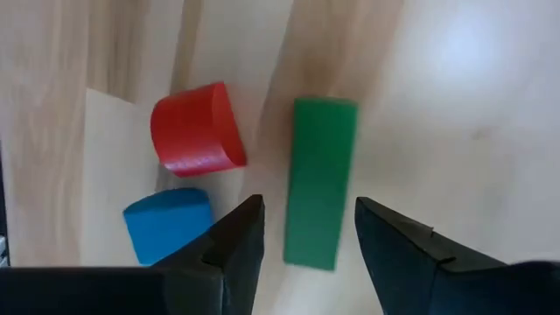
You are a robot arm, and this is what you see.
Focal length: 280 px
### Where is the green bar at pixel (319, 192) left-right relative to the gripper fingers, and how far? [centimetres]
0.5cm to the right

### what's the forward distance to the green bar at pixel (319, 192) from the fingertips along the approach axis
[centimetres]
1.1cm

